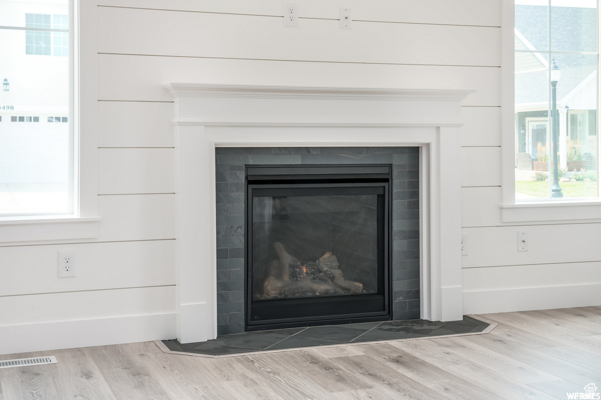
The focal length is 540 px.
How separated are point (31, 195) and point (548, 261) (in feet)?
9.67

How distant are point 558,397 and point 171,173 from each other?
1971 mm

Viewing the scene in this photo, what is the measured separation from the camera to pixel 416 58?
10.00 ft

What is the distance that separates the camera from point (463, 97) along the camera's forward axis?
3.00 meters

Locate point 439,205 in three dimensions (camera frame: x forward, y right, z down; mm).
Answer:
(3012, 776, 32)

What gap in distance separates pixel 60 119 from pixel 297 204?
1.28 metres

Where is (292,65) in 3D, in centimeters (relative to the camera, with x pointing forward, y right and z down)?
(288, -4, -72)

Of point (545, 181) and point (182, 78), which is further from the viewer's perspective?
point (545, 181)

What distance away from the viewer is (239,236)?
2.82 m

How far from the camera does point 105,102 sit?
263 centimetres

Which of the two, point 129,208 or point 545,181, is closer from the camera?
point 129,208

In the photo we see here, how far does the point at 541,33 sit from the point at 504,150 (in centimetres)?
78

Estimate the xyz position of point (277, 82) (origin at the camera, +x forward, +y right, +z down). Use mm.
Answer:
(2848, -121, -622)

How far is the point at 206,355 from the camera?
2482 mm

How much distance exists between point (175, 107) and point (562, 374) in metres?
2.12

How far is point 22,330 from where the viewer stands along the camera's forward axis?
2537 millimetres

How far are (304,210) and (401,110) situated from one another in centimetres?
76

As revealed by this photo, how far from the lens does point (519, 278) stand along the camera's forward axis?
327 cm

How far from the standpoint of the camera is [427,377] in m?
2.18

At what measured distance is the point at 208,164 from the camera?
272cm
